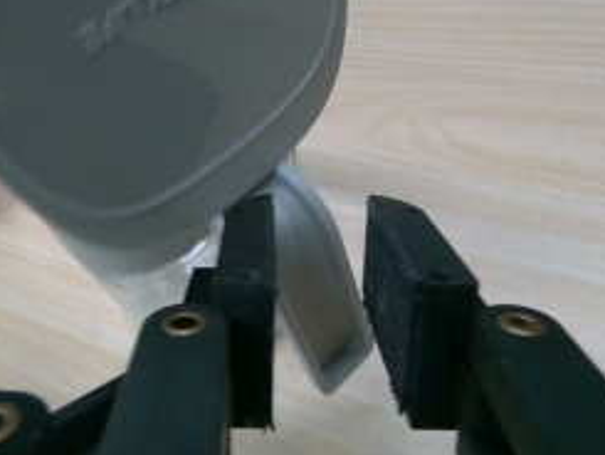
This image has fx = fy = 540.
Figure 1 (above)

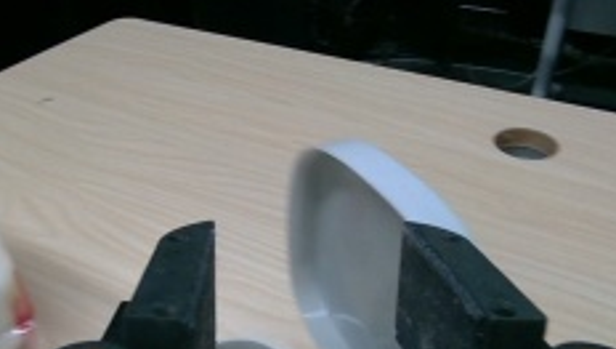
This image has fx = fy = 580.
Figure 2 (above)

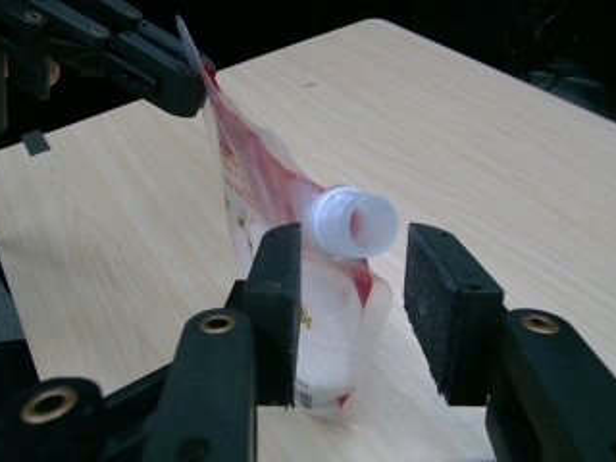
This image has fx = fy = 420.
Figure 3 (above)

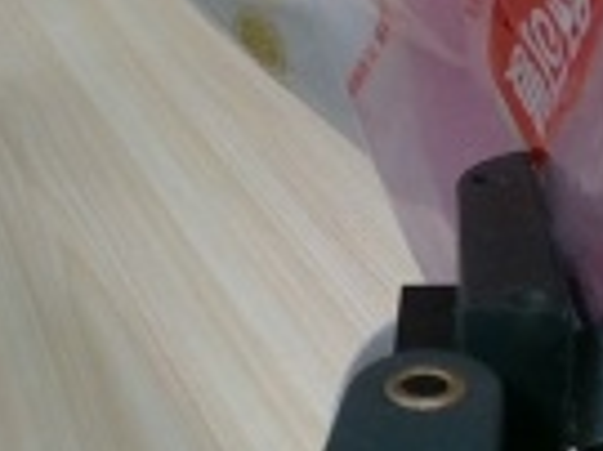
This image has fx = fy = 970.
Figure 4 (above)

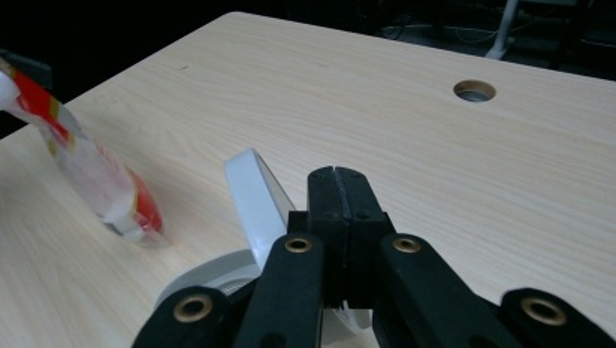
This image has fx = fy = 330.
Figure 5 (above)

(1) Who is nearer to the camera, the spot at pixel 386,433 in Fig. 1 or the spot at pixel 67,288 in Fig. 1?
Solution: The spot at pixel 386,433 in Fig. 1.
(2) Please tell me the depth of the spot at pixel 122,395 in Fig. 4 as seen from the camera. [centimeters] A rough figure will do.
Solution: 33 centimetres.
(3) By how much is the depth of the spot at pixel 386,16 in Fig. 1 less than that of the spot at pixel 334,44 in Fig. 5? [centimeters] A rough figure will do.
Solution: 22 centimetres.
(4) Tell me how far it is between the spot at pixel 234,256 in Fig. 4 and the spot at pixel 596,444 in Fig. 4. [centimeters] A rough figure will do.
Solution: 28 centimetres.
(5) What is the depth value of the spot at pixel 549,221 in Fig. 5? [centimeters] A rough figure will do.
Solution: 28 centimetres.
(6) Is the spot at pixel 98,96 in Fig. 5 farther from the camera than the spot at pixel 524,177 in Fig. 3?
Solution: Yep.
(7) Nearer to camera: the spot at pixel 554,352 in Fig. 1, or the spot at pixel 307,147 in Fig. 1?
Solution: The spot at pixel 554,352 in Fig. 1.
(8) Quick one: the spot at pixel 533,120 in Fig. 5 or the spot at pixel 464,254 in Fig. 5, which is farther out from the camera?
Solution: The spot at pixel 533,120 in Fig. 5.
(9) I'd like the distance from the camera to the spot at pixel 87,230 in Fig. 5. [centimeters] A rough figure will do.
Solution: 34 centimetres.
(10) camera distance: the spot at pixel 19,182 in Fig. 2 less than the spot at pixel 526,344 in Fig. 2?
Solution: Nope.
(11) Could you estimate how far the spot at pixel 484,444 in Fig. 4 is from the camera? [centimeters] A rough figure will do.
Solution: 7 centimetres.
